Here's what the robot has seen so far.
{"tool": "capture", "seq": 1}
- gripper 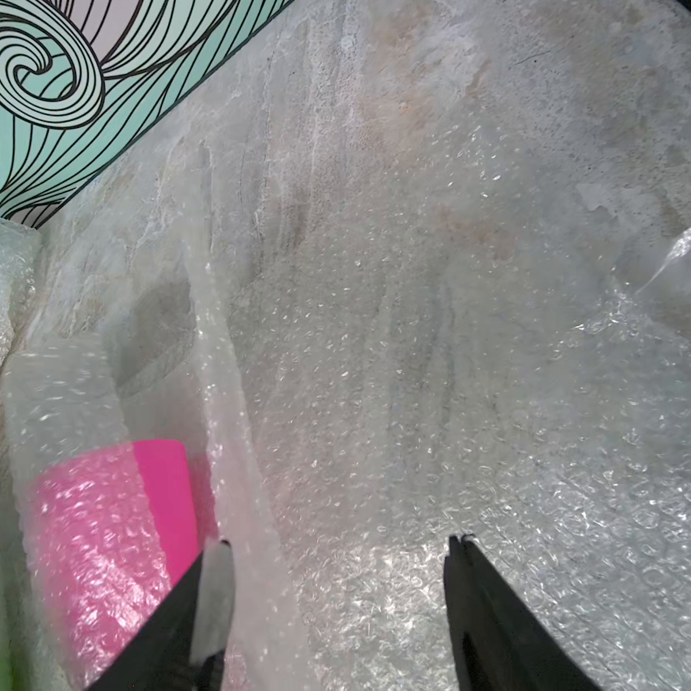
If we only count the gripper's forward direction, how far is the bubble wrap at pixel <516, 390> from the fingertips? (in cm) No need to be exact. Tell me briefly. Approximately 11 cm.
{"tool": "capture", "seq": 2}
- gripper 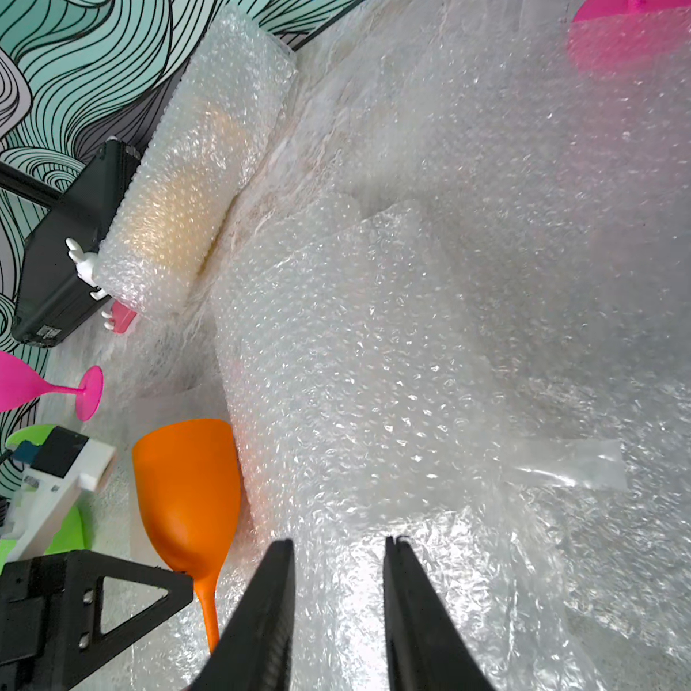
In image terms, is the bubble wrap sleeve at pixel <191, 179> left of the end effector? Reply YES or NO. YES.
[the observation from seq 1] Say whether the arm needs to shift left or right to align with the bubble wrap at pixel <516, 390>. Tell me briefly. Right, I think.
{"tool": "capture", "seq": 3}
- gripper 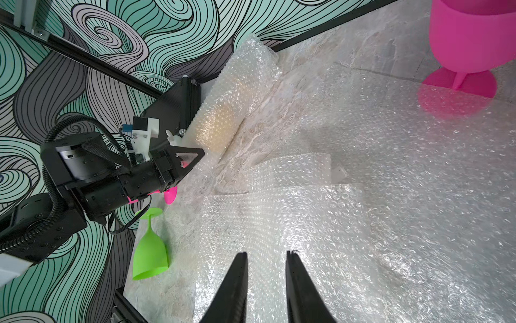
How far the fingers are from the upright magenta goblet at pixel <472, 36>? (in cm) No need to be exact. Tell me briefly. 21 cm.
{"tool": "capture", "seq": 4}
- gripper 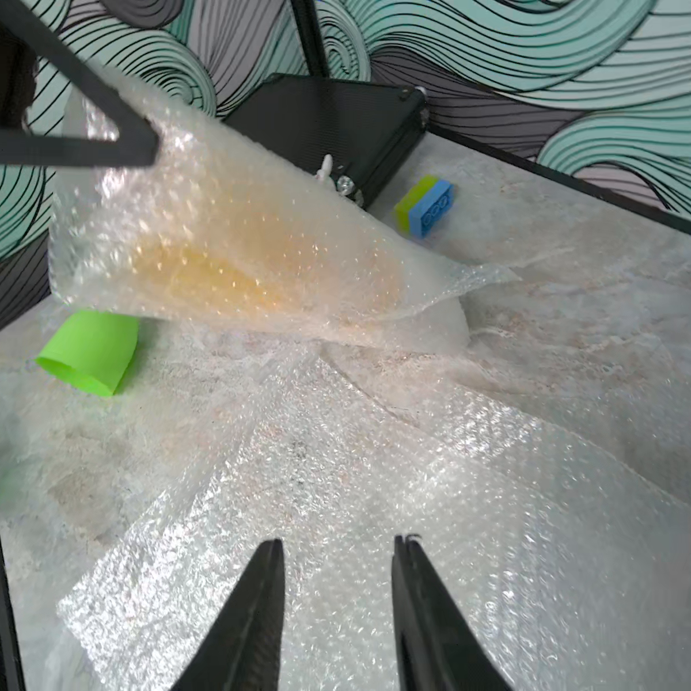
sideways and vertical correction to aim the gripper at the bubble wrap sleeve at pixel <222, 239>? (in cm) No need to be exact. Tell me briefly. That's 6 cm to the left and 4 cm up.
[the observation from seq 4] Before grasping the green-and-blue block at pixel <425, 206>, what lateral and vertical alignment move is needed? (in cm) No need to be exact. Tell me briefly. It needs 11 cm to the right and 1 cm up.
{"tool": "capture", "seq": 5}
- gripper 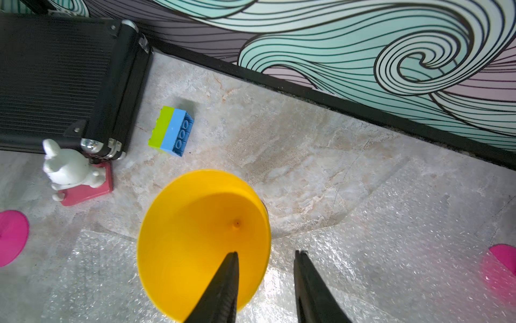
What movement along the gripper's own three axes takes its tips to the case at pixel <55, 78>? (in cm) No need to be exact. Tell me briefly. Looks like 30 cm to the left, 7 cm up and 22 cm forward.
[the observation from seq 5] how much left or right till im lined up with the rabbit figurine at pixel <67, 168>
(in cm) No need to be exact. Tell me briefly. Probably 24 cm to the left.
